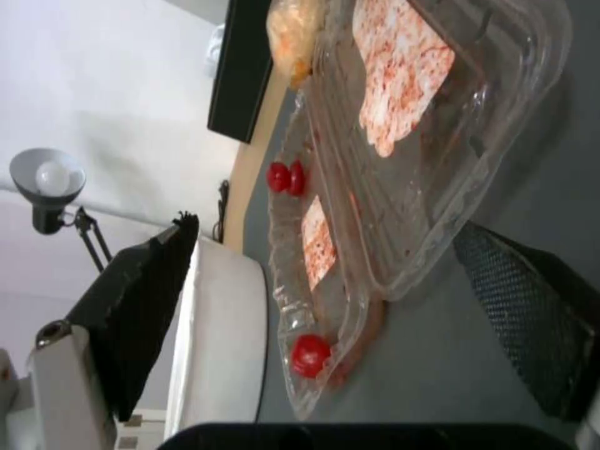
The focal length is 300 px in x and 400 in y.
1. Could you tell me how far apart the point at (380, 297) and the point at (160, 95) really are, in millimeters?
722
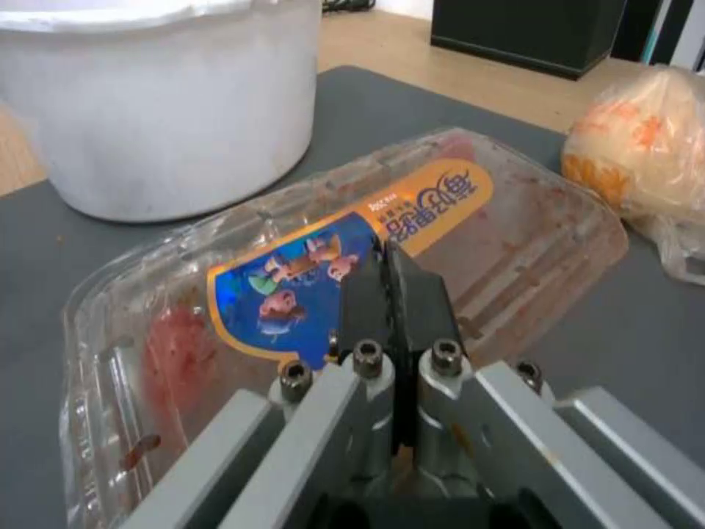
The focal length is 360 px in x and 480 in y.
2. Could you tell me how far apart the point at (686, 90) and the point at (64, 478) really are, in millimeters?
314
